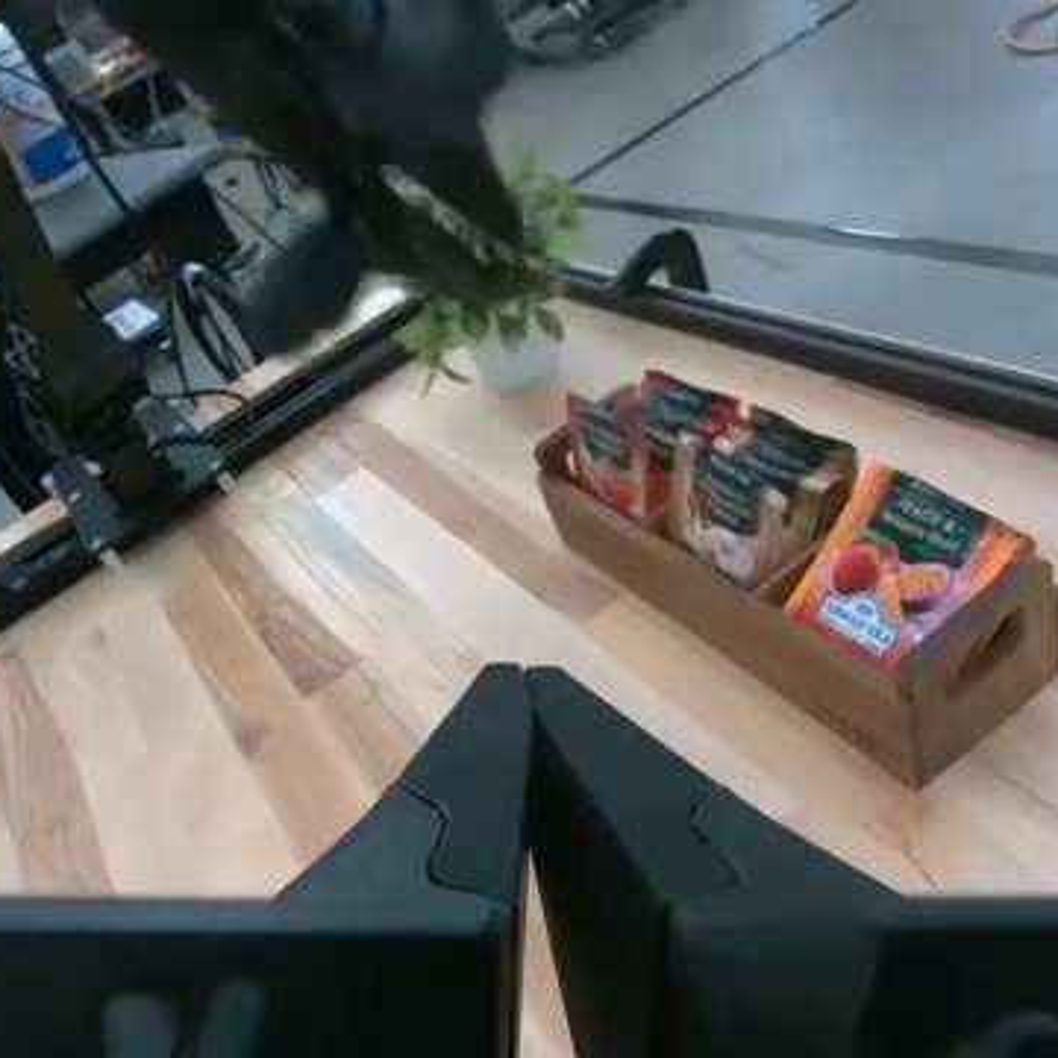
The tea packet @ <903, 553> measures 2 inches across.
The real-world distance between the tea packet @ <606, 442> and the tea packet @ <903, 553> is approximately 7 inches.
